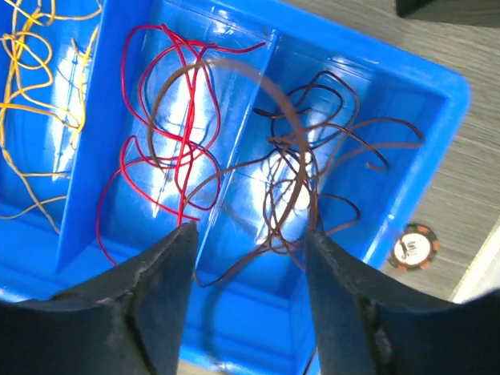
The side offset from the fingertips to the blue bin @ x=7, y=258 works out to 15.6 centimeters to the left.
Seen from the camera, the blue bin @ x=7, y=258 lies at a depth of 22.0 centimeters.
